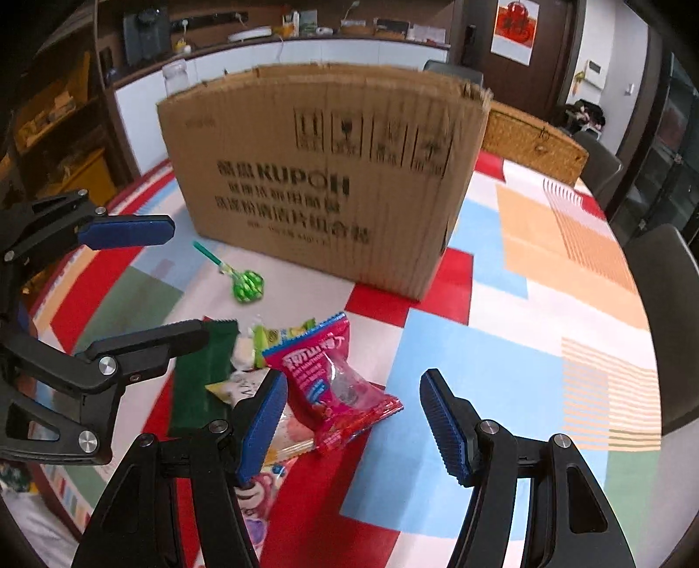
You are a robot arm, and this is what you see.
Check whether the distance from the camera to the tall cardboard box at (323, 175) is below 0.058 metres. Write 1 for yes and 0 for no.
0
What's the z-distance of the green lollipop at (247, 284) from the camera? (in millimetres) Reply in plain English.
The green lollipop at (247, 284) appears at a camera distance of 192 millimetres.
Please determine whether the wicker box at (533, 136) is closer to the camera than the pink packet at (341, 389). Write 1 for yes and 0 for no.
0
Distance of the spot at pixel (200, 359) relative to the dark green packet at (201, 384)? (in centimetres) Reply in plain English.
The dark green packet at (201, 384) and the spot at pixel (200, 359) are 1.9 centimetres apart.
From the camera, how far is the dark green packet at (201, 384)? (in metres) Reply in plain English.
Seen from the camera, the dark green packet at (201, 384) lies at a depth of 0.155 metres.
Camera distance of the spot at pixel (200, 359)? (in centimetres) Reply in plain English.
In camera coordinates, the spot at pixel (200, 359) has a depth of 16.6 centimetres.
